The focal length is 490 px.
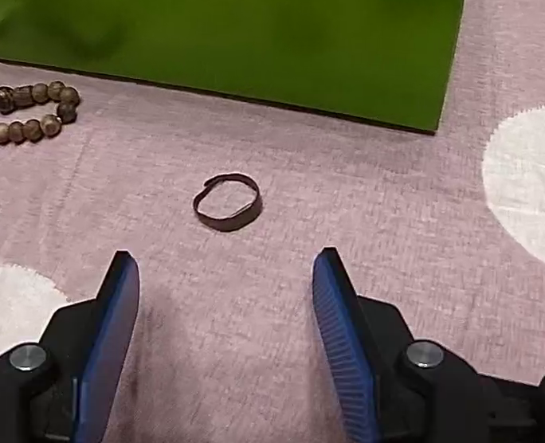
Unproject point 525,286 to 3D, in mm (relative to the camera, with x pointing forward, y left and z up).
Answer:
(132, -75, -22)

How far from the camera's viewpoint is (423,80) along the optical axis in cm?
14.0

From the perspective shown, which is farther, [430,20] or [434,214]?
[434,214]

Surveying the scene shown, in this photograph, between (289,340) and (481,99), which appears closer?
(289,340)

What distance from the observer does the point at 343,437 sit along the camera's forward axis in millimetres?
119

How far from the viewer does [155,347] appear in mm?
135

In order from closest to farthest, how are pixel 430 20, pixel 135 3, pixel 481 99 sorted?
pixel 430 20 < pixel 135 3 < pixel 481 99

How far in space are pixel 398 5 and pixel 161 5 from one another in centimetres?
7.6

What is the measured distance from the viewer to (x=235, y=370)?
130 millimetres

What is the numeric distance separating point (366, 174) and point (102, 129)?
0.326 feet

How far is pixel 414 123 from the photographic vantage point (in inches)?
6.23

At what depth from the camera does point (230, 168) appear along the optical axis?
163 millimetres

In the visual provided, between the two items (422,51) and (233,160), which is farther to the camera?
(233,160)

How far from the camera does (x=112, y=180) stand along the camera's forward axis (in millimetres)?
165

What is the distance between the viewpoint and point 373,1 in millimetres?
120

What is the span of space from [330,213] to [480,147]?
0.190 ft

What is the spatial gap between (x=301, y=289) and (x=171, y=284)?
38mm

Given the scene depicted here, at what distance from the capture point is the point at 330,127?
16.7cm

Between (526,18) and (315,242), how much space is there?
144 mm

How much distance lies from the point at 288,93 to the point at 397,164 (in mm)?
45

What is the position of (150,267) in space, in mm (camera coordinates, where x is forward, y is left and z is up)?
(148, 37, -15)

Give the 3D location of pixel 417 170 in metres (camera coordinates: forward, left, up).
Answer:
(0.155, -0.048, 0.016)

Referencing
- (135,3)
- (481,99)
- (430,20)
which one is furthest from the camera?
(481,99)
